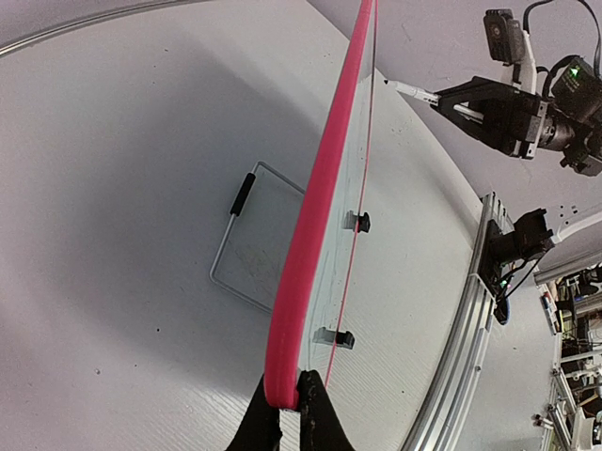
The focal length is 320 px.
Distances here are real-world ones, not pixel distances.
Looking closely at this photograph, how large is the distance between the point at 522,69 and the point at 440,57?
18.27 inches

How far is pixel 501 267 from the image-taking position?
1.955ft

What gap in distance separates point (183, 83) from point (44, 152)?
0.197m

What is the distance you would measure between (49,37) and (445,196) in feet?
2.422

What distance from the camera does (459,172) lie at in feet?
2.318

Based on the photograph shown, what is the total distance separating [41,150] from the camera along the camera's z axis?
9.75 inches

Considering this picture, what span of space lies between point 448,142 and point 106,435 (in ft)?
2.828

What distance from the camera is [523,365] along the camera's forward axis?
0.558m

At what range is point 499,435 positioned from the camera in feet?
1.409

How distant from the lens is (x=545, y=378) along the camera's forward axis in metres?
0.614

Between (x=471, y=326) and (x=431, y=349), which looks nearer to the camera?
(x=431, y=349)

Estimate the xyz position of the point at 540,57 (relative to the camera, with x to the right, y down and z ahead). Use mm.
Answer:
(532, -348, 484)

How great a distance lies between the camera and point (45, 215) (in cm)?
23.2

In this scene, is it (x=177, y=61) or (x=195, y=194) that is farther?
(x=177, y=61)

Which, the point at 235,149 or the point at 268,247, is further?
the point at 235,149

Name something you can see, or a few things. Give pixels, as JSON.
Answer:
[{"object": "wire stand", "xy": [246, 254]}]

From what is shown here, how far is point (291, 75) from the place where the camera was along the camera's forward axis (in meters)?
0.494

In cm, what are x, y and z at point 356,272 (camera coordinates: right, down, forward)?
(8.0, 6.8, 39.7)
